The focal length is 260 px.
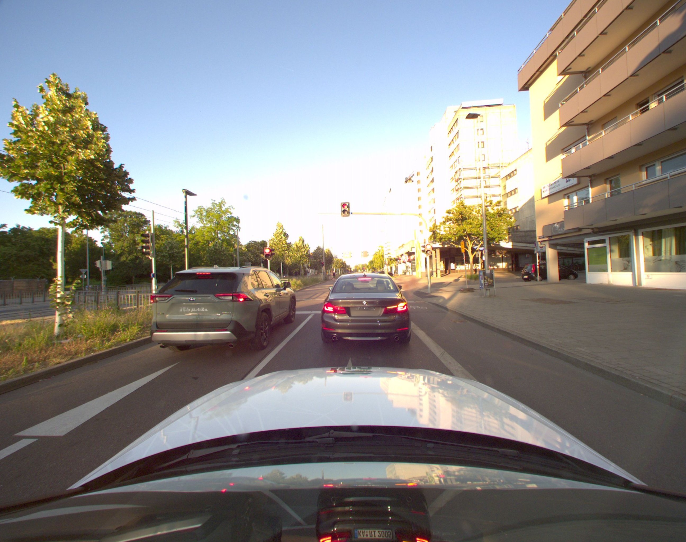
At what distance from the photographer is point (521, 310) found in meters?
7.93

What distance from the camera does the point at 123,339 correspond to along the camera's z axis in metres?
5.56

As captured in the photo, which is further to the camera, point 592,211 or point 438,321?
point 592,211

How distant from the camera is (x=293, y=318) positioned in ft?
25.6

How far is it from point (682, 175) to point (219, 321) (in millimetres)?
14765

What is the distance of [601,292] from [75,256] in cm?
8430

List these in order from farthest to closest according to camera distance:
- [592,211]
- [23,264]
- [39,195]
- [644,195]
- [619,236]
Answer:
[23,264], [619,236], [592,211], [644,195], [39,195]

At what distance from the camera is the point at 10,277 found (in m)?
33.6

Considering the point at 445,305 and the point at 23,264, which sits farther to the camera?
the point at 23,264

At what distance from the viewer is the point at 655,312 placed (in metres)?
6.40

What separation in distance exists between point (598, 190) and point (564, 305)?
31.5ft

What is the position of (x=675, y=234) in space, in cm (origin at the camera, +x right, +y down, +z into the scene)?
(1373, -144, 1076)

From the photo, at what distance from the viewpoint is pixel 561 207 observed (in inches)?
628

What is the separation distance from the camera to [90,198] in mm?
6889

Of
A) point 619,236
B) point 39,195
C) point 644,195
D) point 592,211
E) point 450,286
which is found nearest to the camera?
point 39,195

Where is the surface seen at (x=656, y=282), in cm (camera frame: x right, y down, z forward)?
(1347, 58, 1121)

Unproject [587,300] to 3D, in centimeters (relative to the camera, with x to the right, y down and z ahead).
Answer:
(828, 107, 889)

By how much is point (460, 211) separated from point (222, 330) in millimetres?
31725

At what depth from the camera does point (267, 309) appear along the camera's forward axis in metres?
5.54

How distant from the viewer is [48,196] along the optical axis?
20.8 feet

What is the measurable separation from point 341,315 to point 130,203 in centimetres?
689

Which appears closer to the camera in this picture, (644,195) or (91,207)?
(91,207)

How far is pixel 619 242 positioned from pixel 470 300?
9221 mm
